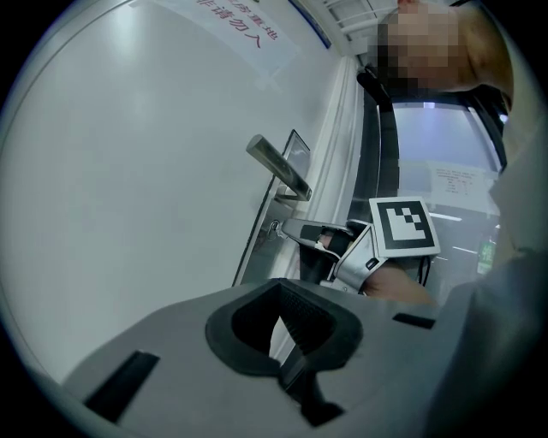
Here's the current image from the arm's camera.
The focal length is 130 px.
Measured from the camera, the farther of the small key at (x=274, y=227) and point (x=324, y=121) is point (x=324, y=121).
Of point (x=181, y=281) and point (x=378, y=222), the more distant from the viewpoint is point (x=181, y=281).
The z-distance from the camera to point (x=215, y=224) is 17.1 cm.
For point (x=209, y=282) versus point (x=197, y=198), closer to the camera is point (x=197, y=198).
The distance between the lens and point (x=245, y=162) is 18.6 cm.
